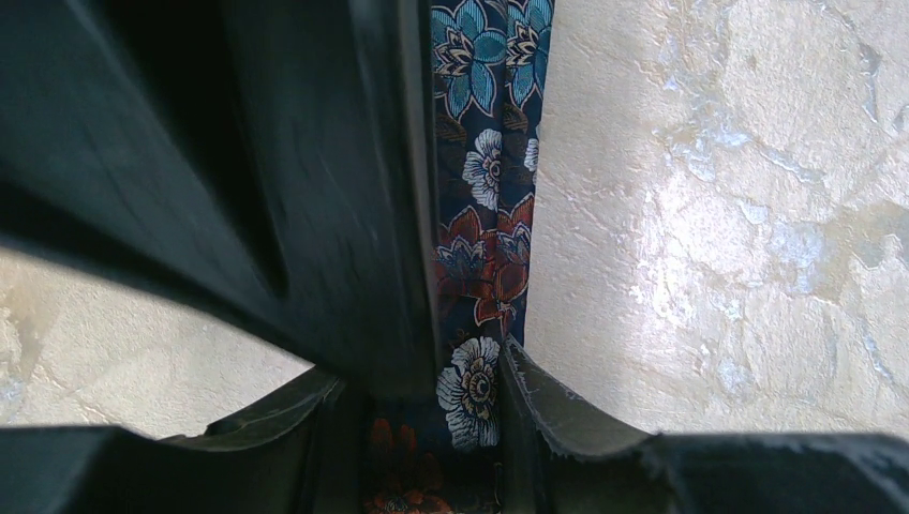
1. Left of the end effector or right of it, where's the strip at x=488, y=161? Tell me briefly.
Right, judging by the image.
2. How far ahead of the fingertips, in the direction they point, is the strip at x=488, y=161? Roughly is fine. Tell me briefly.
Approximately 0.04 m.
